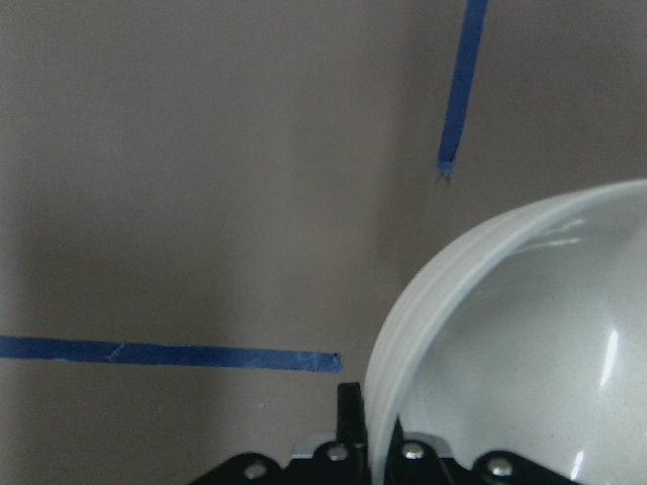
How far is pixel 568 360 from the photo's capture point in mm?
201

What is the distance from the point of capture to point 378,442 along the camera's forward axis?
12.3cm

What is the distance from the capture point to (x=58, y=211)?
193 mm

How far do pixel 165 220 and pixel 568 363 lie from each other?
183mm

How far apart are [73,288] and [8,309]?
2.7 centimetres

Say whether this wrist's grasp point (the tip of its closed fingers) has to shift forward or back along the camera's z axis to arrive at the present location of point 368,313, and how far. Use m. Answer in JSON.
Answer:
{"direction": "forward", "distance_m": 0.067}

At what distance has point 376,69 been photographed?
0.673 feet

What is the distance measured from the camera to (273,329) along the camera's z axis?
0.220 m

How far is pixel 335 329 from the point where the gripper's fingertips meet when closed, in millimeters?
68

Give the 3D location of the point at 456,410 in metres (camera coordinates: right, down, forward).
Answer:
(0.058, 0.074, 0.209)

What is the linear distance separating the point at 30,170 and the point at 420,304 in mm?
162

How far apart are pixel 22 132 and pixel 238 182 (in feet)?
0.280

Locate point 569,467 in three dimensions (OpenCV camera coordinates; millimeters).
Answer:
(100, 92, 192)

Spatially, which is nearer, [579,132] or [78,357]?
[78,357]

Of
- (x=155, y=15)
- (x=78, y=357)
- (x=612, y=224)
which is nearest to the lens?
(x=612, y=224)

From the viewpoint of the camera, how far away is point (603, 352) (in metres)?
0.193

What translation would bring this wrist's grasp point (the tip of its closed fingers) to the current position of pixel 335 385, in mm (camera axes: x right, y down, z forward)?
(-8, 12, 72)

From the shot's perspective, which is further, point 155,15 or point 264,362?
point 264,362

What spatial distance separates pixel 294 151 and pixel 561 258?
0.119 meters

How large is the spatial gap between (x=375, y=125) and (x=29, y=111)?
14.1 cm

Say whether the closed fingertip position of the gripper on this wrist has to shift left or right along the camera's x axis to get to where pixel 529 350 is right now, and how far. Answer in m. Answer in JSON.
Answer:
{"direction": "right", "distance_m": 0.077}

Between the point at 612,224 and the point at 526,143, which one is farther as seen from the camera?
the point at 526,143

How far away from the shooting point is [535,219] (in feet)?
0.505

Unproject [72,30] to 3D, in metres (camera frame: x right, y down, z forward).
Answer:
(-0.098, -0.083, 0.181)

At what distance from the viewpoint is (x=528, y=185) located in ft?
0.755

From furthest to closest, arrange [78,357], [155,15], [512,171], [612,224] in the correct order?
[512,171]
[78,357]
[155,15]
[612,224]

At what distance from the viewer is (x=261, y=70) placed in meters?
0.196
